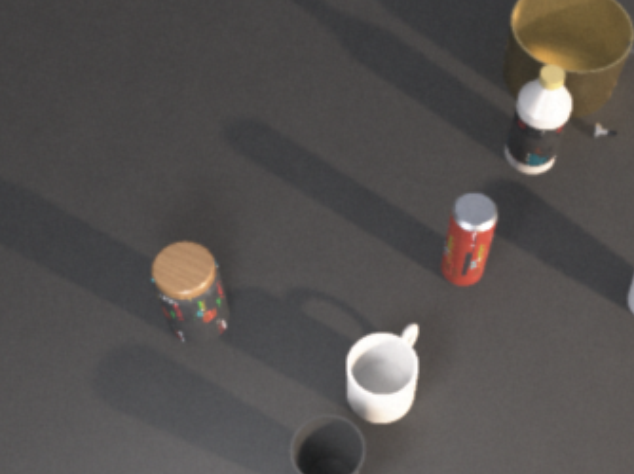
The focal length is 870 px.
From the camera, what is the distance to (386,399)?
92.6cm

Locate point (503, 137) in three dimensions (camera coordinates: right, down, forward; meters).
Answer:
(0.260, -0.139, 1.206)

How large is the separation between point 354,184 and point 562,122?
0.283 meters

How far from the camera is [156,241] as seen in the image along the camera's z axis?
1.129 meters

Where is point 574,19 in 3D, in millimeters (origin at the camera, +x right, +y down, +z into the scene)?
(379, -321, 1278)

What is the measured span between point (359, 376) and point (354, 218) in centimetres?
22.4

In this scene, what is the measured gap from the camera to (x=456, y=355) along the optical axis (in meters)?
1.029

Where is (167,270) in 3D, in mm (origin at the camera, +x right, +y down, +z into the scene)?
(-159, 37, 963)

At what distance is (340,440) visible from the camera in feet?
3.028

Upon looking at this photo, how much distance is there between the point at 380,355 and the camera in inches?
39.64

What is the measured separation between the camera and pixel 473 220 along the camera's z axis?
972mm

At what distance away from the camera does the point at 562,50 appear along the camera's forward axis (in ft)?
4.223

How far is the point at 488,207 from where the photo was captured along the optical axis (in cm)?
98.2

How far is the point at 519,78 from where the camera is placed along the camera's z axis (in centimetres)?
121.1
